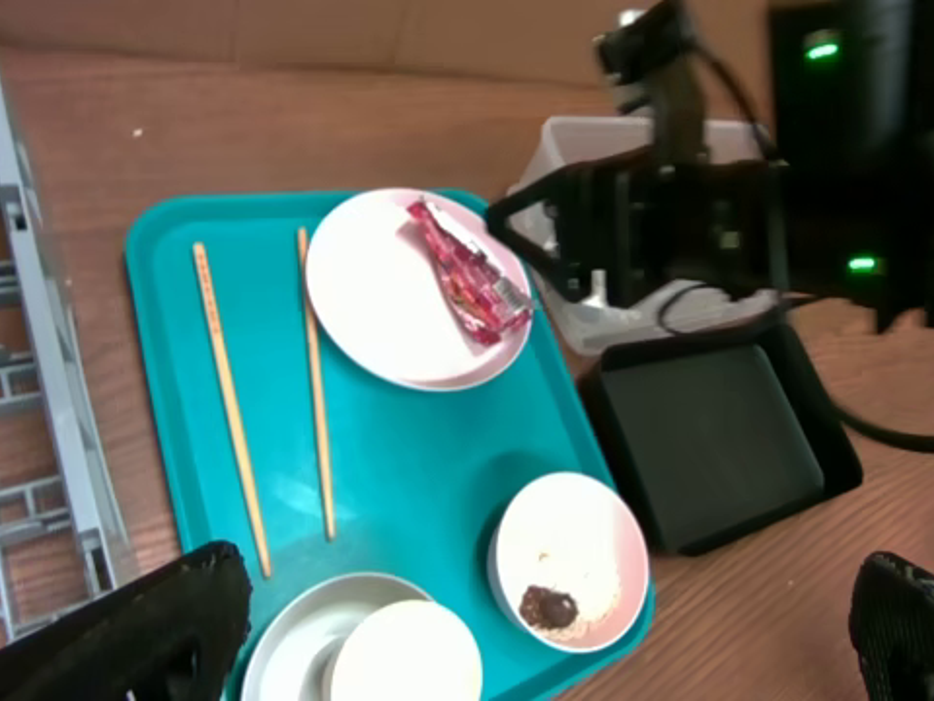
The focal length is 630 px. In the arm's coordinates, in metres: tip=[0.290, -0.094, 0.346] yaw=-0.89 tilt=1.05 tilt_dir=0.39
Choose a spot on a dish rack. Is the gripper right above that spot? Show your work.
Dish rack: at (12, 380)
Spot straight below the gripper: (279, 672)
Offset right in the picture ≈ -0.177 m
Offset up in the picture ≈ 0.145 m
Picture right, in the arm's axes = (cos(yaw), sin(yaw)) = (cos(-0.89), sin(-0.89)) = (0.629, -0.777)
Picture up, in the arm's axes = (-sin(yaw), cos(yaw)) = (0.777, 0.629)
Move = offset right · picture right + offset up · picture up = -0.177 · (0.629, -0.777) + 0.145 · (0.777, 0.629) = (0.001, 0.229) m
Goal = tip + move = (0.290, -0.094) + (0.001, 0.229) = (0.291, 0.135) m
Length of the move = √(0.001² + 0.229²) = 0.229 m
Lined up (within 0.02 m)? 0.229 ≥ 0.02, so no
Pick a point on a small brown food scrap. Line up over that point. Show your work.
Small brown food scrap: at (547, 606)
Spot straight below the gripper: (279, 672)
Offset right in the picture ≈ 0.168 m
Offset up in the picture ≈ 0.047 m
Picture right, in the arm's axes = (cos(yaw), sin(yaw)) = (cos(-0.89), sin(-0.89)) = (0.629, -0.777)
Picture up, in the arm's axes = (-sin(yaw), cos(yaw)) = (0.777, 0.629)
Move = offset right · picture right + offset up · picture up = 0.168 · (0.629, -0.777) + 0.047 · (0.777, 0.629) = (0.142, -0.101) m
Goal = tip + move = (0.290, -0.094) + (0.142, -0.101) = (0.432, -0.195) m
Length of the move = √(0.142² + (-0.101)²) = 0.174 m
Lined up before moving (within 0.02 m)? 0.174 ≥ 0.02, so no
